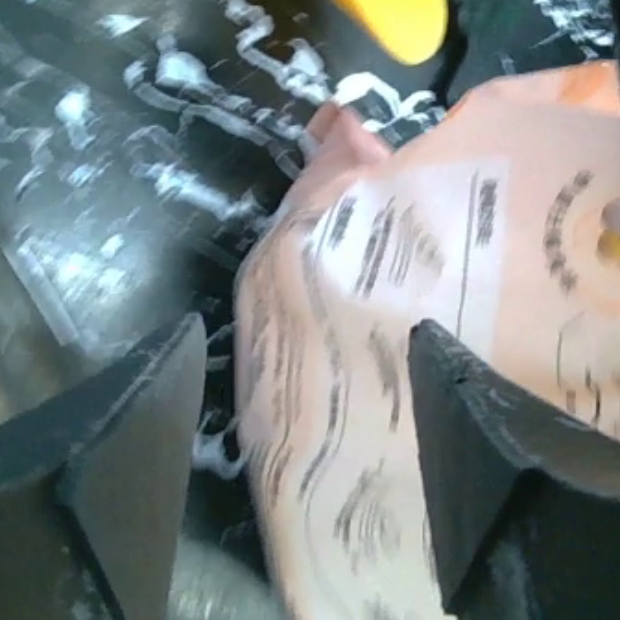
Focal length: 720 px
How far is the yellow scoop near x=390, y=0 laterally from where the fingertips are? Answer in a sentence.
The left/right gap between the gripper fingers and the yellow scoop measures 34 millimetres to the right.
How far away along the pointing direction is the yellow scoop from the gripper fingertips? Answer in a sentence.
The forward distance from the fingertips along the gripper's axis to the yellow scoop is 196 millimetres.
